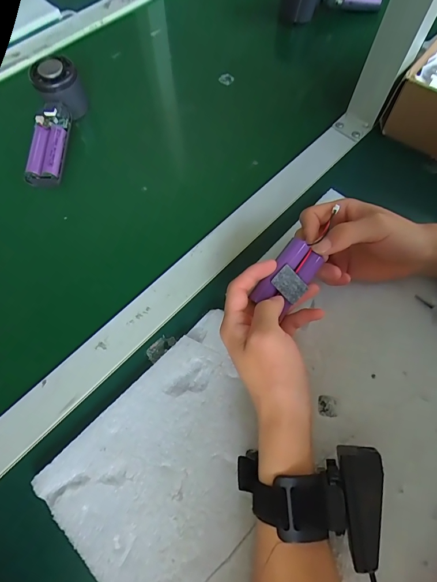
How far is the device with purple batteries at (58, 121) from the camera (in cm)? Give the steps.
Edge pixels: (59, 56), (53, 185)
Physical size ≈ 15.6 cm
Size in the image = √((59 − 53)² + (185 − 56)²) = 129 px
Focal length ≈ 330 px
Depth = focal length × physical size ÷ size in the image = 330 × 15.6 ÷ 129 = 39.9 cm
